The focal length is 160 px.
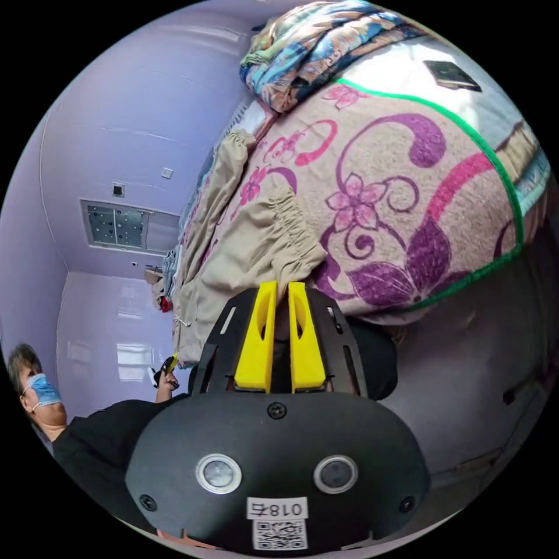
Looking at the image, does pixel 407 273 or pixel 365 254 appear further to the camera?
pixel 365 254

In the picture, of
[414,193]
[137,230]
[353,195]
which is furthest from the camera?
[137,230]

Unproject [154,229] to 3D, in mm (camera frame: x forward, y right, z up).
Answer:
(1623, -1589, 689)

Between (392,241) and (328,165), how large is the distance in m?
0.132

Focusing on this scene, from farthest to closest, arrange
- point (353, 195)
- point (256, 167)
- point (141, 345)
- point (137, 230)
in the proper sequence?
point (141, 345), point (137, 230), point (256, 167), point (353, 195)

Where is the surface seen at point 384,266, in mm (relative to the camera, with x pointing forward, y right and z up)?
(138, 98, 18)

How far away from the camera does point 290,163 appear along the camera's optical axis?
0.813ft

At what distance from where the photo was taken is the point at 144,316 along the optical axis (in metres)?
2.130

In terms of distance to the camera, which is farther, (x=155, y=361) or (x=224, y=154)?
(x=155, y=361)

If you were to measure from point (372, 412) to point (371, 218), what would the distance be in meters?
0.159

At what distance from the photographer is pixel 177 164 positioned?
1067mm

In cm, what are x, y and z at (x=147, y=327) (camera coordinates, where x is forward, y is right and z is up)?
(209.6, -216.7, -68.5)

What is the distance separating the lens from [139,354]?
1829 mm

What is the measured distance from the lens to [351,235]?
0.157 m

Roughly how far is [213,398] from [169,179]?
185.2 centimetres

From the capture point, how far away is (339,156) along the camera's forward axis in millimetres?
164

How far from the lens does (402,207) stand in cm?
11.7

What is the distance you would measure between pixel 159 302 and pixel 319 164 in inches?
113.55

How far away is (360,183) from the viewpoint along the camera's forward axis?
0.471ft

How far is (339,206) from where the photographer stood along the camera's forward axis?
164 mm

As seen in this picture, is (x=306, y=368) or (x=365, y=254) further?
(x=365, y=254)

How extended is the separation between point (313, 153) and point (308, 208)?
109 mm

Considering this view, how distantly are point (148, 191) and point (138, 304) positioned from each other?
191.0cm
